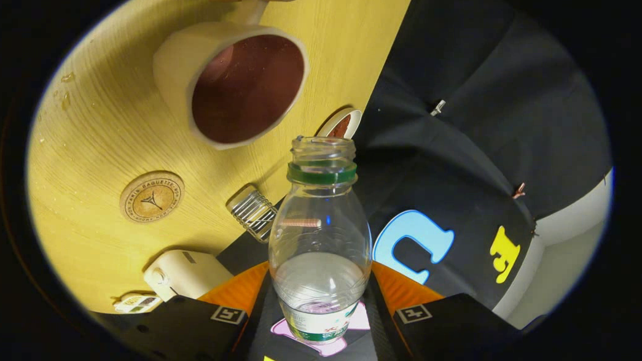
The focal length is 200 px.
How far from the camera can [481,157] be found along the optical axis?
823 mm

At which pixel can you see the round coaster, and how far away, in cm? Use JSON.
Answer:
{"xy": [151, 196], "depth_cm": 19.1}

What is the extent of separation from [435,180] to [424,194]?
0.12 meters

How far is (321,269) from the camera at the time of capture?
0.309 feet

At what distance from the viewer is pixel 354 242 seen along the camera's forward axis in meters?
0.10

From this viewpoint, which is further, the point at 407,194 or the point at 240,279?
the point at 407,194

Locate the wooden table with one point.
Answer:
(102, 128)

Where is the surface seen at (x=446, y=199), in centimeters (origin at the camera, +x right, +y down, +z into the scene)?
(55.1, 9.6, 76.1)

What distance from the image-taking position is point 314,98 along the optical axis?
0.37 m

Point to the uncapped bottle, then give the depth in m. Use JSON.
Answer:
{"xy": [319, 245], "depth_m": 0.095}

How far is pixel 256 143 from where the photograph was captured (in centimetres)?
33.1

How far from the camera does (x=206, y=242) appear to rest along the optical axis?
0.40 metres

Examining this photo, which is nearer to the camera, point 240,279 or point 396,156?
point 240,279

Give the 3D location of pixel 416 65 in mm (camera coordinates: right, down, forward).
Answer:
(462, -637, 744)

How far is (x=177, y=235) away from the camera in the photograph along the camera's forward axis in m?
0.29

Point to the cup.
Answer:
(230, 81)

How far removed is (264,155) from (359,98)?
36.4cm

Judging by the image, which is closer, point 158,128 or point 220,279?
point 158,128

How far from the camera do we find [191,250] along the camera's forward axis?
0.36m

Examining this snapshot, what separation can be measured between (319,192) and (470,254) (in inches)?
36.78

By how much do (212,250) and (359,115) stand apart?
619 mm
